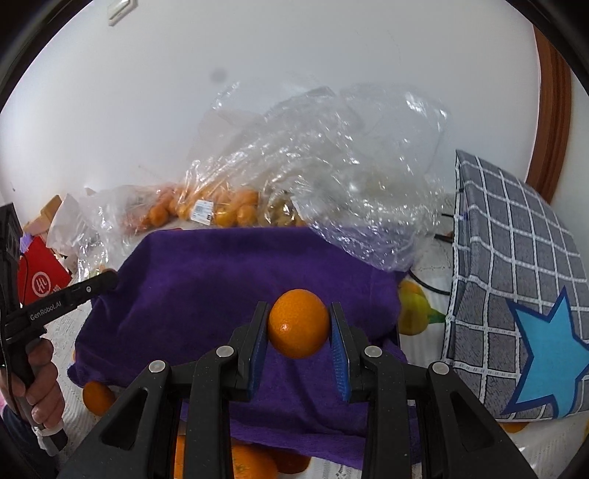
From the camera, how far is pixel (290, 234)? approx. 252mm
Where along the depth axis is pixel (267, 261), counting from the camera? approx. 261mm
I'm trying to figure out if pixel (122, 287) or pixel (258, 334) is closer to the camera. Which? pixel (258, 334)
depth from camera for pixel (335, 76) approx. 268mm
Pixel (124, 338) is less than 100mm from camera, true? no
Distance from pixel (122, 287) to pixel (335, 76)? approx. 429mm
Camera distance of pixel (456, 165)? approx. 252mm
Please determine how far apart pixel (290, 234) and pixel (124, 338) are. approx. 238mm
